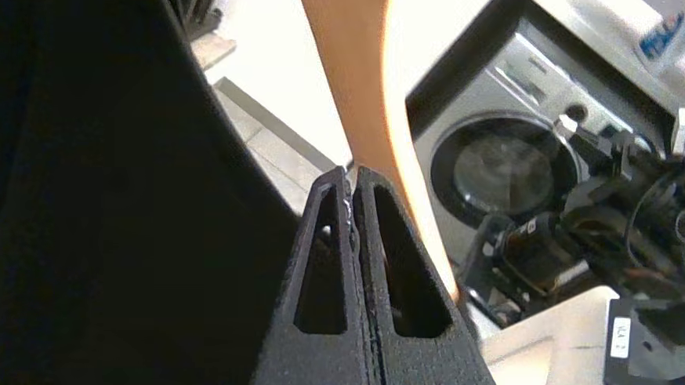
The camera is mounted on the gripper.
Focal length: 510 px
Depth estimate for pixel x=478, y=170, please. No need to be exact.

1.6 metres

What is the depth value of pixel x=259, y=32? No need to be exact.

1.7 metres

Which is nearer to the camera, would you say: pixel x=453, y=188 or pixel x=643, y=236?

pixel x=643, y=236

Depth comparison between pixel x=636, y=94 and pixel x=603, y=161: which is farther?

pixel x=636, y=94

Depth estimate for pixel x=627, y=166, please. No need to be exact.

0.6 metres

